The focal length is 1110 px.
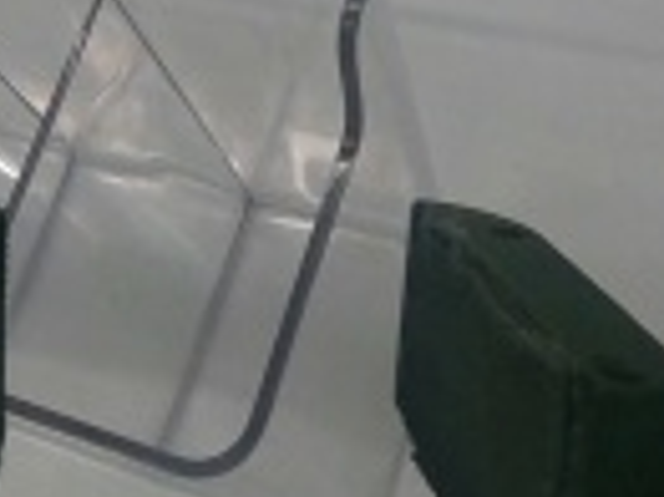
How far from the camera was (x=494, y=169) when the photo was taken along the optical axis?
217 mm

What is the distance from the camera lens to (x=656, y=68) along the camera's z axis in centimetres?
21.7

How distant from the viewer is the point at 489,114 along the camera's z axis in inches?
8.70

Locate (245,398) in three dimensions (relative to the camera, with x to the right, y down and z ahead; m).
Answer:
(-0.017, 0.028, 0.210)

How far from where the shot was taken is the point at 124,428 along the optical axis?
0.213m

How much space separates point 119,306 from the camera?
0.222m

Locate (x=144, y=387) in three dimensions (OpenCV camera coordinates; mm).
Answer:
(-37, 28, 215)

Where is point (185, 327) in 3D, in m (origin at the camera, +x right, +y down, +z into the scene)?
(-0.029, 0.016, 0.218)

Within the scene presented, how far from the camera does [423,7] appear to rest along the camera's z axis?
0.232 metres

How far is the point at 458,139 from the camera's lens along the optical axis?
0.723 feet

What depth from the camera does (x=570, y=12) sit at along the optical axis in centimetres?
22.5

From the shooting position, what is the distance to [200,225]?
8.86 inches
